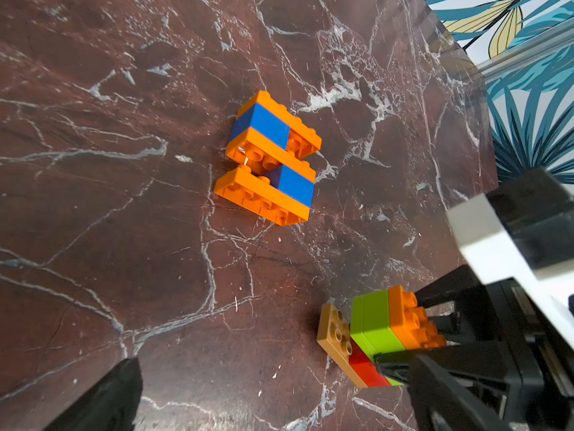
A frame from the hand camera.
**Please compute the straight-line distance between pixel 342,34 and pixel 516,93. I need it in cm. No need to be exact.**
roughly 58 centimetres

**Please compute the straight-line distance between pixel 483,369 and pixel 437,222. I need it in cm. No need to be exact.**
roughly 29 centimetres

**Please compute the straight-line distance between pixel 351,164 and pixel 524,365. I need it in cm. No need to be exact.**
roughly 20 centimetres

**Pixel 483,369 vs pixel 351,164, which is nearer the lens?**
pixel 483,369

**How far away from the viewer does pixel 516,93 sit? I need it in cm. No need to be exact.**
roughly 67 centimetres

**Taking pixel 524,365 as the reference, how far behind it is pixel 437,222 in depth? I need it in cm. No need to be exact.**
roughly 26 centimetres

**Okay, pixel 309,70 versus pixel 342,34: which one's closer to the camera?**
pixel 309,70

